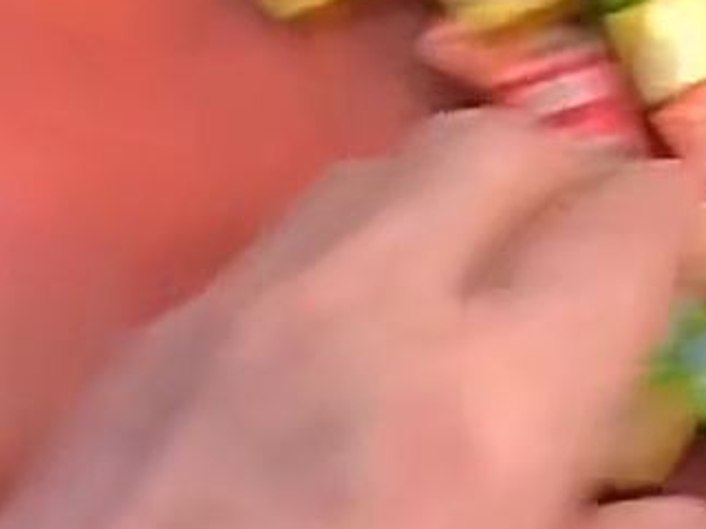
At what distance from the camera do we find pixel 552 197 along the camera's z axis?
22.6cm

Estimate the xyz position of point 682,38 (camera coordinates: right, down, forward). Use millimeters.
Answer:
(54, -37, 280)

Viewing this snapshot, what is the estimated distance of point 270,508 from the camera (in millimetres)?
187

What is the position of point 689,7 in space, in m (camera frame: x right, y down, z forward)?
(0.055, -0.042, 0.281)

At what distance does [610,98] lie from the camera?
0.913 feet

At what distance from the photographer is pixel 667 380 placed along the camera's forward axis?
263mm

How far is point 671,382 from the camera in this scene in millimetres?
263

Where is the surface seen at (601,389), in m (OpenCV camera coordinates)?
(0.030, 0.015, 0.205)

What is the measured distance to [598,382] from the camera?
20.5 centimetres

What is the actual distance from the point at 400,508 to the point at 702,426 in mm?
93

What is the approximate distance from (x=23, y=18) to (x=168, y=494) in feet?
0.482

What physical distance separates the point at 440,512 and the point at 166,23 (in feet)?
0.497

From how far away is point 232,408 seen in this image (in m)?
0.195

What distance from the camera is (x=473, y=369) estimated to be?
19.0 cm

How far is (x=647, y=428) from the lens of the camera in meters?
0.262
